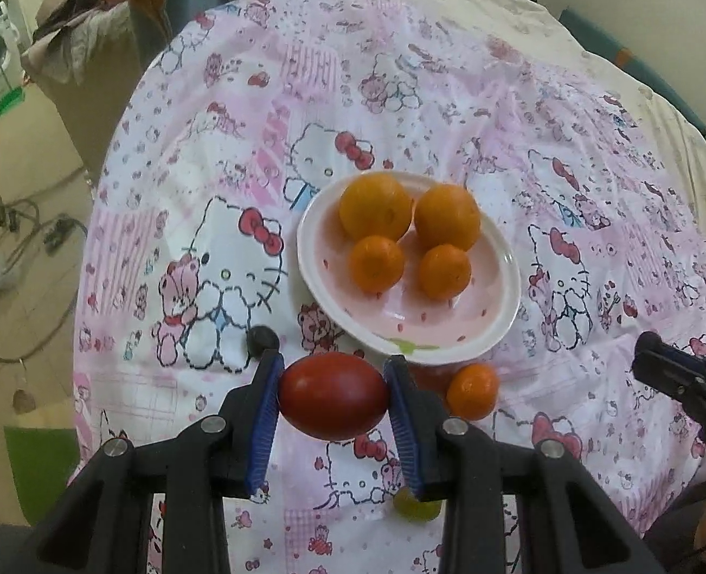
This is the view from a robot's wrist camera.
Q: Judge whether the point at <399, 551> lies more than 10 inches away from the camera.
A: Nope.
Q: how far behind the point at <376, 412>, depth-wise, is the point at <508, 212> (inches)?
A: 9
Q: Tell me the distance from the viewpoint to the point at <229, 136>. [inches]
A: 12
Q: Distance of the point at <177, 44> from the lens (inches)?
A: 11
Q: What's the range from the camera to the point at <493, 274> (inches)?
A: 12
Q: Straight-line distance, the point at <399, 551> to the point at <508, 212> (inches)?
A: 13
